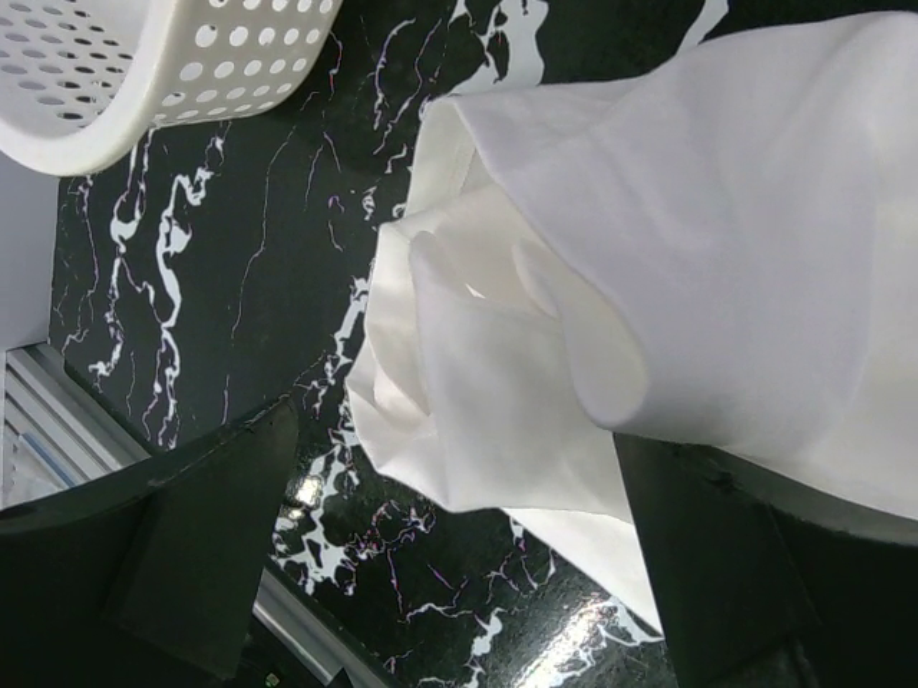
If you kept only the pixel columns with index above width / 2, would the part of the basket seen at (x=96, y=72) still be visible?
no

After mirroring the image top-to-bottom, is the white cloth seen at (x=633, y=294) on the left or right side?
right

